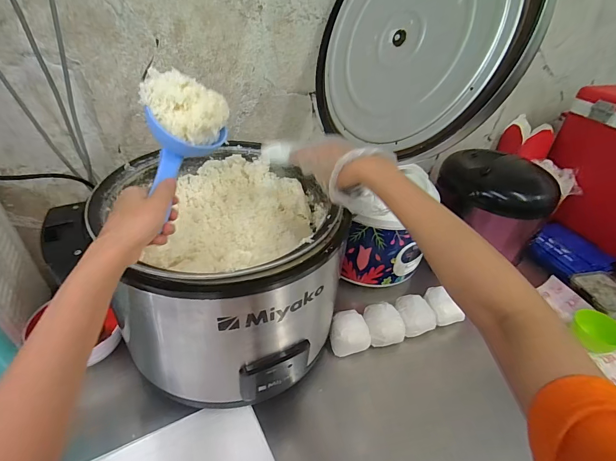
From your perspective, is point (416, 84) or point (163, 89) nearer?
point (163, 89)

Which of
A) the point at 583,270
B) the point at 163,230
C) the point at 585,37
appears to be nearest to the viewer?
the point at 163,230

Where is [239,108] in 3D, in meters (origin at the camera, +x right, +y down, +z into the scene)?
(-0.136, -0.240, 0.662)

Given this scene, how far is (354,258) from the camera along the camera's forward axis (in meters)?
0.717

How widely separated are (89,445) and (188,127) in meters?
0.718

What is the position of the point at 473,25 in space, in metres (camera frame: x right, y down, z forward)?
(0.201, -0.250, 0.409)

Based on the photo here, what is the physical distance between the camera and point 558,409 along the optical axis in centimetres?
20.6

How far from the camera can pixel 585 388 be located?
0.702ft

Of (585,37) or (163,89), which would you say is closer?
(163,89)

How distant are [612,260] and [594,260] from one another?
0.069 metres

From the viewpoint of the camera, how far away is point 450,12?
435 millimetres

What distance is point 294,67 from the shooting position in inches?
26.08

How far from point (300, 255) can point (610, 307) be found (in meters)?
0.737

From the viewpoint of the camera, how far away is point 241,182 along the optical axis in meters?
0.620

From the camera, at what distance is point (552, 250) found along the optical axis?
0.876 metres

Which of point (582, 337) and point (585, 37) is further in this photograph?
point (585, 37)

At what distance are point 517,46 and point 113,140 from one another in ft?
2.093

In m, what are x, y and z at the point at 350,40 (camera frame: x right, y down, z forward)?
(0.073, -0.324, 0.573)

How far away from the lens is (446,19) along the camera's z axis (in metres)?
0.438

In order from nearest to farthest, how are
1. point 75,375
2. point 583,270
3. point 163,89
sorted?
1. point 75,375
2. point 163,89
3. point 583,270

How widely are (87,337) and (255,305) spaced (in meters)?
0.257

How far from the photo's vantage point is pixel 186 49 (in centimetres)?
57.2

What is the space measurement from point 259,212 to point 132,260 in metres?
0.267
